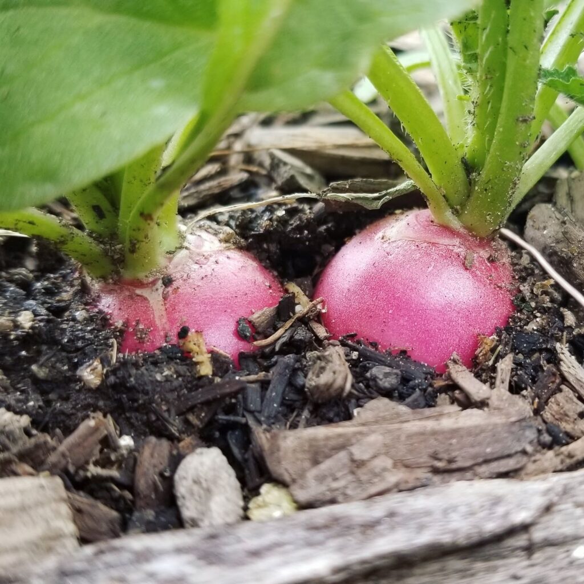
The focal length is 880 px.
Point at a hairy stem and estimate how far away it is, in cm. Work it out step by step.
Location: (420, 124)
Edge pixels: (376, 52), (464, 200)
Size in pixels = sqrt((464 - 376)^2 + (200 - 52)^2) = 172 px
True size ≈ 3.1 cm
Distance from the camera = focal length * true size / size in pixels = 880 * 3.1 / 172 = 15.9 cm
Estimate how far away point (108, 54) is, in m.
0.128
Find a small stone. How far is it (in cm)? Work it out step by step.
Location: (208, 490)
Edge pixels: (197, 449), (218, 525)
Size in pixels = sqrt((218 - 197)^2 + (525 - 449)^2) = 79 px
True size ≈ 1.1 cm
Distance from the camera = focal length * true size / size in pixels = 880 * 1.1 / 79 = 12.3 cm
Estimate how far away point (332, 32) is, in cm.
11.5
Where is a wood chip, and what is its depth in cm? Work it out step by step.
Location: (412, 443)
Edge pixels: (262, 448), (535, 437)
Size in pixels = sqrt((535 - 262)^2 + (448 - 437)^2) = 273 px
True size ≈ 4.1 cm
Distance from the camera = focal length * true size / size in pixels = 880 * 4.1 / 273 = 13.2 cm
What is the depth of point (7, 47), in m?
0.131
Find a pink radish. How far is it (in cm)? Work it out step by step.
Location: (418, 288)
Edge pixels: (318, 283), (512, 295)
Size in pixels = sqrt((512 - 318)^2 + (295 - 283)^2) = 194 px
True size ≈ 3.6 cm
Distance from the camera = focal length * true size / size in pixels = 880 * 3.6 / 194 = 16.3 cm
